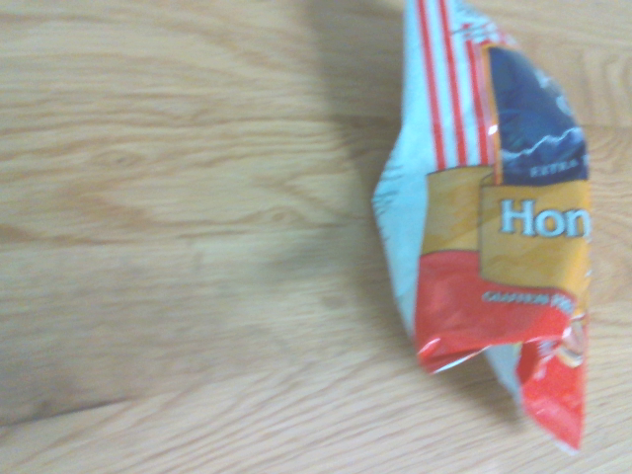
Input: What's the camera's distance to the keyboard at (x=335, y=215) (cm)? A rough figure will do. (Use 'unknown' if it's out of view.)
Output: unknown
